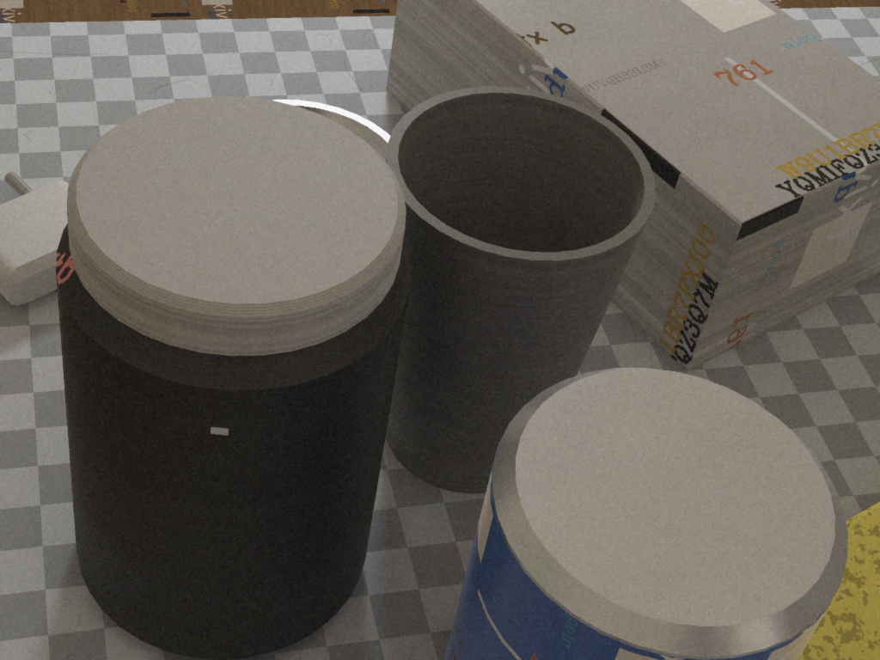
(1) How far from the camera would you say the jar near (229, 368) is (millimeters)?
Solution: About 297 mm
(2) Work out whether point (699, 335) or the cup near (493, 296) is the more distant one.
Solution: Point (699, 335)
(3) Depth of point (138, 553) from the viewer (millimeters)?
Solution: About 344 mm
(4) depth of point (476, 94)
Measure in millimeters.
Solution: About 391 mm
